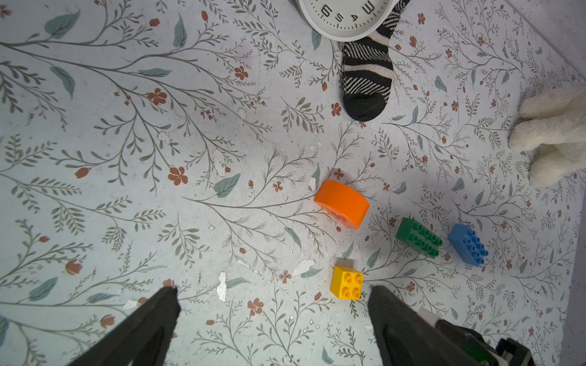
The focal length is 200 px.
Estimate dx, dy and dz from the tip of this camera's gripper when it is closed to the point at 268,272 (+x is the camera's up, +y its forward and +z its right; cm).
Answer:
(-5.0, 14.7, -1.3)

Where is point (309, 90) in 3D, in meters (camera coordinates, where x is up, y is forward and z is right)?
(0.107, 0.256, 0.037)

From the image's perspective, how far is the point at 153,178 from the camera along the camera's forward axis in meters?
0.20

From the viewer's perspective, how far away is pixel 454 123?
1.105 ft

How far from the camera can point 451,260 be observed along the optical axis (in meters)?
0.34

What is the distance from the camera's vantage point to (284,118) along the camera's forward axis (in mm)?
246

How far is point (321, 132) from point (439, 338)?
0.23 metres

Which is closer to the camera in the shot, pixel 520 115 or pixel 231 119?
pixel 231 119

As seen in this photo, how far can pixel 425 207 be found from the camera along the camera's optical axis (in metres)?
0.32

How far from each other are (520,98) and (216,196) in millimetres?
575

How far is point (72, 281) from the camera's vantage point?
18.5cm

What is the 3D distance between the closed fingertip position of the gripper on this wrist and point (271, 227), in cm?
14.9

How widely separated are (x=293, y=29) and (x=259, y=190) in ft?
0.62

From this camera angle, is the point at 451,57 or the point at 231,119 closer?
the point at 231,119

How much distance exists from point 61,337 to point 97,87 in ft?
0.70

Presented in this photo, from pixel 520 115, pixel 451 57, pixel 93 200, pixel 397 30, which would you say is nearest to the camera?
pixel 93 200

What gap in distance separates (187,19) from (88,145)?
0.15m

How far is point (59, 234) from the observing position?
181 millimetres

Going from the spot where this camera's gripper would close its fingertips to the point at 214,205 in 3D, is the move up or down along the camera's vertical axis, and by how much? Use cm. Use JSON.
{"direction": "up", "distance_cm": 2.7}

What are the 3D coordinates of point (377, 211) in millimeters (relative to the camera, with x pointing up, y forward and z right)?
(-40, 292, 140)

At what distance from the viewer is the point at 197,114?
8.51 inches

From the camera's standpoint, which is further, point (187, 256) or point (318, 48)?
point (318, 48)

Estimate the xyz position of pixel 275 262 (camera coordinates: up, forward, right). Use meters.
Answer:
(-0.090, 0.245, -0.004)

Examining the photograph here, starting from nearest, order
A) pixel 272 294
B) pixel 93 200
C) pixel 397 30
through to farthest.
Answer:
pixel 93 200 < pixel 272 294 < pixel 397 30

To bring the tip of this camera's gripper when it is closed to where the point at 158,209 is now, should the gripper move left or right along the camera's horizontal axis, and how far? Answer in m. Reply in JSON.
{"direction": "left", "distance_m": 0.121}

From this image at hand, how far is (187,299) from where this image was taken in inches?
8.46

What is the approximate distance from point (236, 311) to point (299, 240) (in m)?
0.10
